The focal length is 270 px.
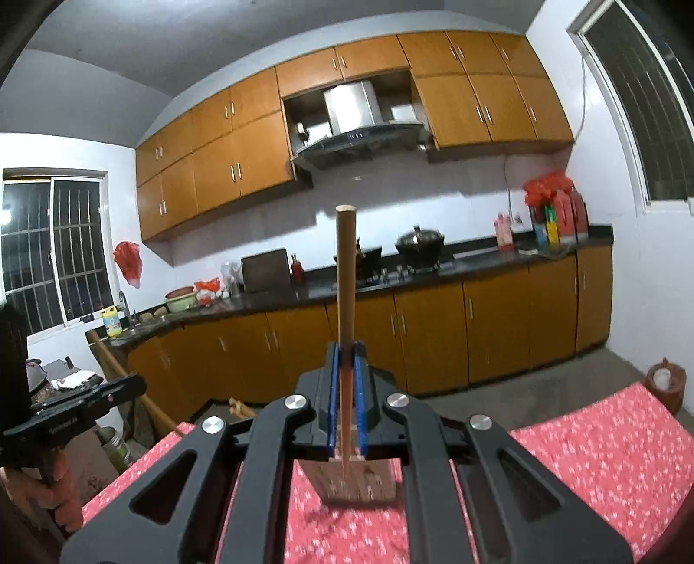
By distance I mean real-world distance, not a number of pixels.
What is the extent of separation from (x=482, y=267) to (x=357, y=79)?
57.36 inches

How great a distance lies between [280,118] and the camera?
1.537 metres

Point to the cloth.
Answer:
(585, 455)

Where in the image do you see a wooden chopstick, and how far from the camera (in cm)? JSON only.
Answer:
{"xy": [346, 277], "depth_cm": 9.5}

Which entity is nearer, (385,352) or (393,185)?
(385,352)

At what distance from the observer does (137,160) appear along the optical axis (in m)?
1.839

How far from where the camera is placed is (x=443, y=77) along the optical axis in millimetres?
1303

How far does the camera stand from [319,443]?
0.213ft

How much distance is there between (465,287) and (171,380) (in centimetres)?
200.3

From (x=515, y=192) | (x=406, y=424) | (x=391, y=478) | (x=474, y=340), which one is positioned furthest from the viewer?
(x=515, y=192)

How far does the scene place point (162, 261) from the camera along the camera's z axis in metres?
2.232

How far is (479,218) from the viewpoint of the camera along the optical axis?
5.844ft

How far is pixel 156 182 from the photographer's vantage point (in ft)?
5.990

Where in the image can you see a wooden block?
(350,481)

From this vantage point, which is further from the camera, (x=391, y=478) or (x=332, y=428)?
(x=391, y=478)

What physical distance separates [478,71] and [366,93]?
2.703 feet

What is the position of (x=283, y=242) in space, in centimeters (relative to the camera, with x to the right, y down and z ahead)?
(-51.0, -31.8, 209.2)

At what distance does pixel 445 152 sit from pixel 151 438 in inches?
109.57

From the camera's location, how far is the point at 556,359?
4.295ft

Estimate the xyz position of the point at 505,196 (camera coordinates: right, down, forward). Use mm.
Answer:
(1201, -649, 1710)
